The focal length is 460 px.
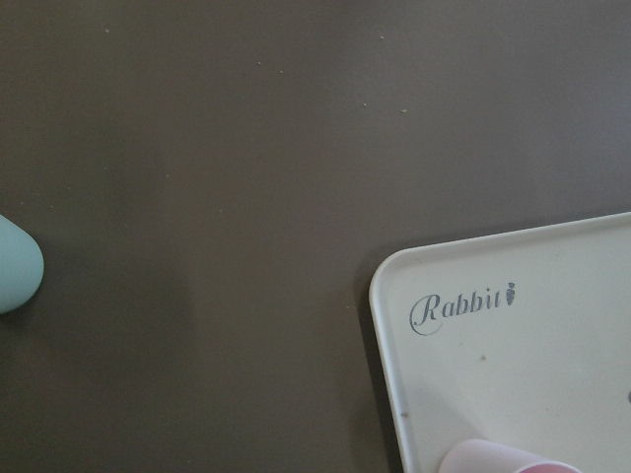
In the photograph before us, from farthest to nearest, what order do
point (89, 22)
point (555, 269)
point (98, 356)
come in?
point (555, 269) → point (89, 22) → point (98, 356)

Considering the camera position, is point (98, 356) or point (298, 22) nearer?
point (98, 356)

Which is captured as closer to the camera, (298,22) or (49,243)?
(49,243)

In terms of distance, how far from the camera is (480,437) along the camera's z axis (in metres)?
0.327

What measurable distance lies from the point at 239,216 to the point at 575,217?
0.265 metres

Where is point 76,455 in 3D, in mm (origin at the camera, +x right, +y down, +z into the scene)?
(-150, 136, 286)

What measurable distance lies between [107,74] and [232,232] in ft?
0.466

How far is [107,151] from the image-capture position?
0.316 meters

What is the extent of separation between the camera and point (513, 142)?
0.367 m

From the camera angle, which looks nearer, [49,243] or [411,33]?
[49,243]

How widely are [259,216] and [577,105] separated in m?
0.281

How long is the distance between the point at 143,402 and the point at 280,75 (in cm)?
24.8

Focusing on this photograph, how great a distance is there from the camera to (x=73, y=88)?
0.318 meters

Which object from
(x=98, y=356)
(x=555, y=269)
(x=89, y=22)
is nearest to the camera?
(x=98, y=356)

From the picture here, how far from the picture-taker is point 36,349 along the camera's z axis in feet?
0.956

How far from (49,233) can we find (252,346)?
0.154 metres

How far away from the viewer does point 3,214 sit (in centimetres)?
29.9

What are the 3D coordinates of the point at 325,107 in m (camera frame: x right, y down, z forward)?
(0.007, -0.099, 0.346)

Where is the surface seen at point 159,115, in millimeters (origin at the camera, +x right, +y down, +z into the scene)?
(-111, -88, 325)

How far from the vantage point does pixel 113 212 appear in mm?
311

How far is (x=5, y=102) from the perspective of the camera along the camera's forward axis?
0.309 meters

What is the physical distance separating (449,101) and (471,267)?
133 millimetres

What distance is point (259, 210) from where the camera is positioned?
327mm
